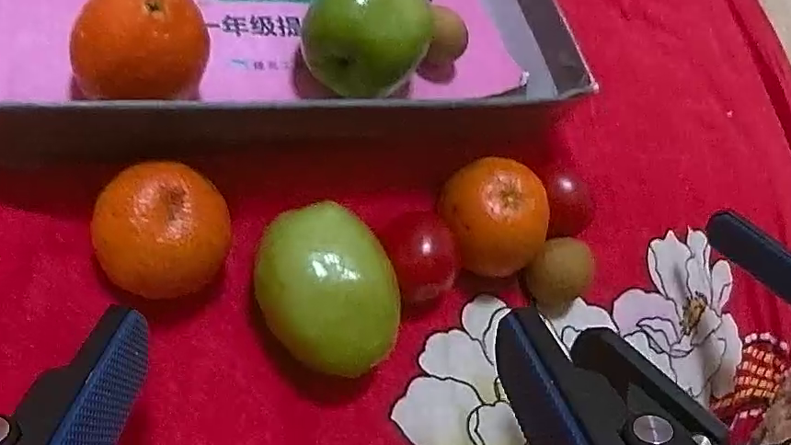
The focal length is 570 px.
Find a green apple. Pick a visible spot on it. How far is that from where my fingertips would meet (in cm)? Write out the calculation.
Where the fingertips would meet: at (327, 311), depth ≈ 13.1 cm
Green apple: at (366, 28), depth ≈ 17.4 cm
Ahead = object depth − fingertip depth = 17.4 − 13.1 = 4.3 cm
Right of the fingertips ≈ 1.2 cm
Down from the fingertips ≈ -7.7 cm
Straight-line distance = √(ahead² + right² + down²) = √(4.3² + 1.2² + (-7.7)²) = 8.9 cm
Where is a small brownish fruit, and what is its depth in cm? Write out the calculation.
Position in the image: (446, 34)
Edge pixels: (445, 64), (451, 8)
Apparent span = √((451 − 445)² + (64 − 8)²) = 56 px
Actual span ≈ 2.2 cm
Depth = focal length × actual span / apparent span = 570 × 2.2 / 56 = 22.4 cm
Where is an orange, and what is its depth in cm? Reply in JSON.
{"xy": [140, 39], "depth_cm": 14.0}
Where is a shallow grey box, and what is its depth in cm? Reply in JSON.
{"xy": [246, 123], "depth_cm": 16.0}
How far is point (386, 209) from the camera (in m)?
0.193
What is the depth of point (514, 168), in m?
0.193
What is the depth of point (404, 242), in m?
0.177
